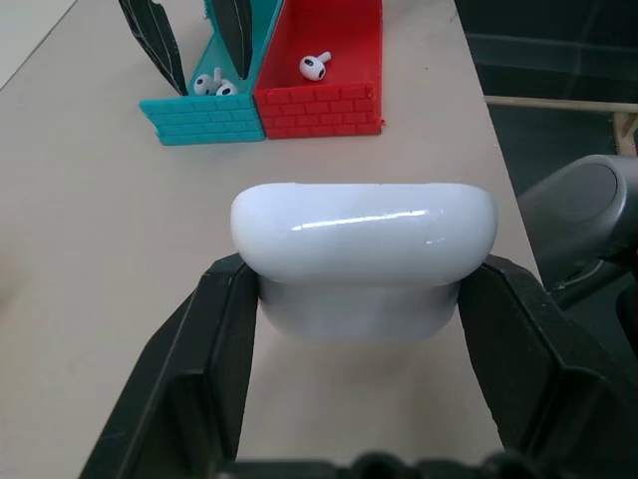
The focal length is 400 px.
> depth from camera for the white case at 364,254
73 mm
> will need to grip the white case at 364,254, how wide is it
47 mm
